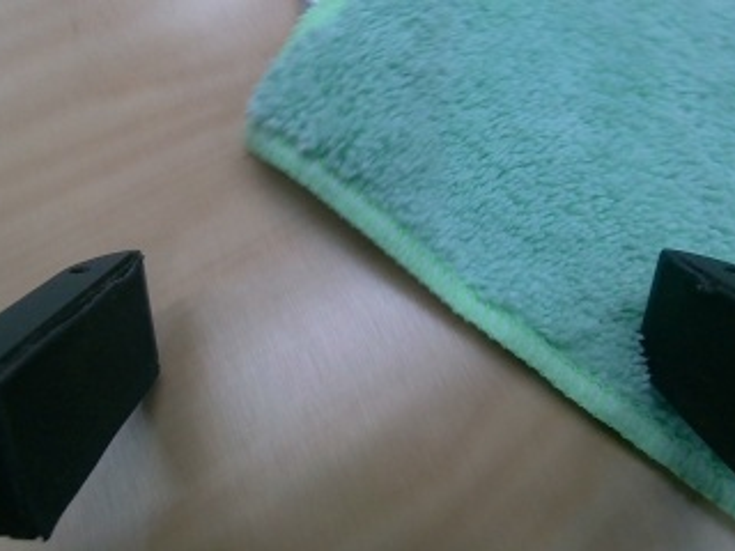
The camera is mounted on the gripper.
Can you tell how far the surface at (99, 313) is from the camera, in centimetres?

6.9 cm

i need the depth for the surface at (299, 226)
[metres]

0.108 m

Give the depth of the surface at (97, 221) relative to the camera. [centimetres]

10.8 cm

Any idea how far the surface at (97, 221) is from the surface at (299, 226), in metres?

0.044 m

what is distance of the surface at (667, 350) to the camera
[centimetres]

8.2 cm

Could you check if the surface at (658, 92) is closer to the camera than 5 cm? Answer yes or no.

no

